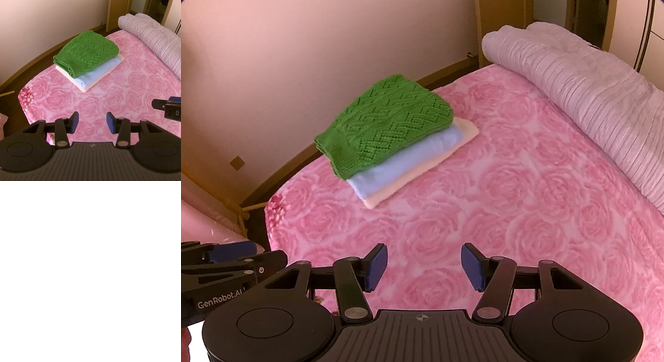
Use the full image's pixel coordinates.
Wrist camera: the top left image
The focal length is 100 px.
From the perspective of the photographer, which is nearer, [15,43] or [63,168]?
[63,168]

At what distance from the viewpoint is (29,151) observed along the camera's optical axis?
4.8cm

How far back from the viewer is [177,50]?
0.484 meters

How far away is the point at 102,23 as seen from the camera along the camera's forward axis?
1.530m

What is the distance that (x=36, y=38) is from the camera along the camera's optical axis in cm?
101.3

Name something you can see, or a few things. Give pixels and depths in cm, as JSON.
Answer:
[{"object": "green knit sweater", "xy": [86, 53], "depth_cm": 44.5}, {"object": "cream garment", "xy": [89, 87], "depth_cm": 48.9}, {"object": "beige wall", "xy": [32, 28], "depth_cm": 86.3}, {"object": "rolled lilac striped duvet", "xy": [168, 49], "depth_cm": 52.2}, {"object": "pale blue garment", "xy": [99, 74], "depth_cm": 47.0}, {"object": "bed", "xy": [122, 97], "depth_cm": 48.6}]

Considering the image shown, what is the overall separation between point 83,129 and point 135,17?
3.084 ft

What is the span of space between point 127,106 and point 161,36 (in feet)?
1.931

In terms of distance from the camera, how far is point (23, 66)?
1.127m

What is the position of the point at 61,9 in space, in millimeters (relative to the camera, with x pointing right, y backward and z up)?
(-346, -924, 954)

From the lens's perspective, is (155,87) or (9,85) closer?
(155,87)

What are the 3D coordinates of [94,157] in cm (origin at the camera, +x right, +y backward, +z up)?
(0.2, -4.9, -3.7)

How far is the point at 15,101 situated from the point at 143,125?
1.285m

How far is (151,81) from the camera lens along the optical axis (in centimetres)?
54.2

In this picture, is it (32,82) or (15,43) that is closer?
(32,82)

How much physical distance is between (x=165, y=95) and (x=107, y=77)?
37.1cm

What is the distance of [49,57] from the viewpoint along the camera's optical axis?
1.286 m

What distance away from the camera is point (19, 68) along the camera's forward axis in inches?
43.37
